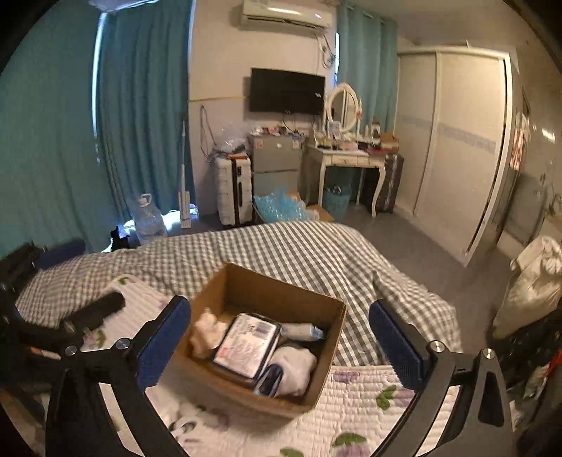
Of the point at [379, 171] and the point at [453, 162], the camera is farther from the point at [379, 171].
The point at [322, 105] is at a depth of 182 centimeters.
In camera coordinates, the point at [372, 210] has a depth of 218 centimeters.
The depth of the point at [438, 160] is 163 centimeters.
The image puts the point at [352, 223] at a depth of 204 centimeters.
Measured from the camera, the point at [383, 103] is 193 centimeters away.
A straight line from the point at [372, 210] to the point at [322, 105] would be 121 centimeters long.
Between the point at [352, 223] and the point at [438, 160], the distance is 114 centimeters.
